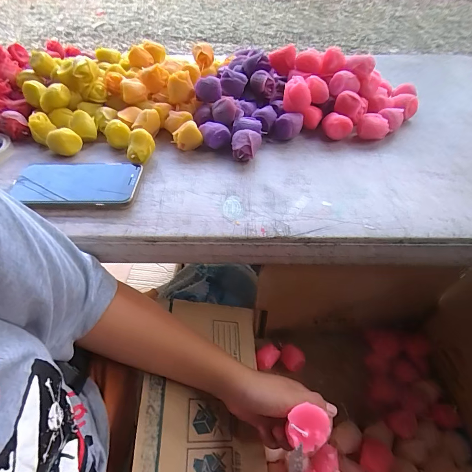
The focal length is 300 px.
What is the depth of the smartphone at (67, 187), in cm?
38.6
